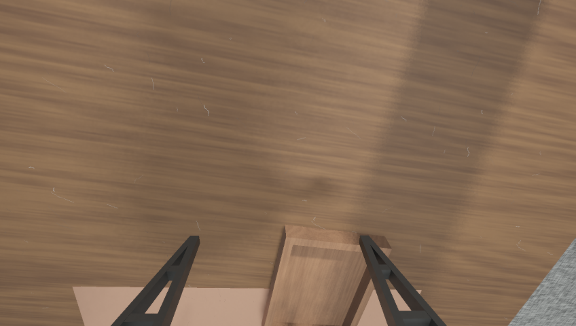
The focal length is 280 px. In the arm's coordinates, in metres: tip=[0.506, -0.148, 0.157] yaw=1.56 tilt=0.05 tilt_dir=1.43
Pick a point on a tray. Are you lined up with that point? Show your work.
Tray: at (320, 278)
Going straight down, the gripper lands at: (275, 168)
Error right in the image ≈ 0.045 m
Error up in the image ≈ -0.125 m
Image right, in the arm's axes = (cos(yaw), sin(yaw)) = (cos(1.56), sin(1.56)) = (0.011, 1.000)
Image up, in the arm's axes = (-sin(yaw), cos(yaw)) = (-1.000, 0.011)
Move = error right × image right + error up × image up = 0.045 × (0.011, 1.000) + (-0.125) × (-1.000, 0.011) = (0.125, 0.044) m
Target = tip + move = (0.506, -0.148) + (0.125, 0.044) = (0.631, -0.104) m
Distance to move = √(0.125² + 0.044²) = 0.133 m
Lined up (within 0.02 m)? 0.133 ≥ 0.02, so no
